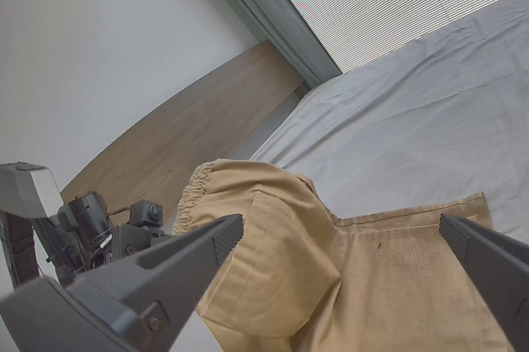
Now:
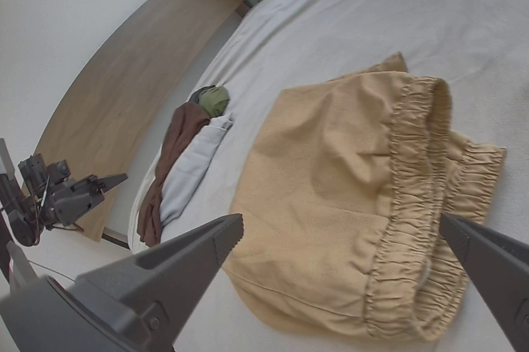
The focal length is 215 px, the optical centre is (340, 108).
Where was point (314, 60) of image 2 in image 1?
[385, 176]
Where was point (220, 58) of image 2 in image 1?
[276, 137]
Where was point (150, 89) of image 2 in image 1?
[204, 154]
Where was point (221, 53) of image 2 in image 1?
[277, 132]
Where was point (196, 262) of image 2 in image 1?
on the gripper
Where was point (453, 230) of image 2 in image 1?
on the gripper
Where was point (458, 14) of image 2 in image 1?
out of view
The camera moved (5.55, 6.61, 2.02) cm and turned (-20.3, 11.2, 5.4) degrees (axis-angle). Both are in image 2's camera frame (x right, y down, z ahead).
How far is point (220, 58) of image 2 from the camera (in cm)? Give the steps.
In image 1: (276, 137)
Lens distortion: too large to triangulate
Estimated depth ≈ 91.7 cm
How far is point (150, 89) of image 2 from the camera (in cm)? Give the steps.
In image 1: (204, 154)
Lens distortion: too large to triangulate
Estimated depth ≈ 76.4 cm
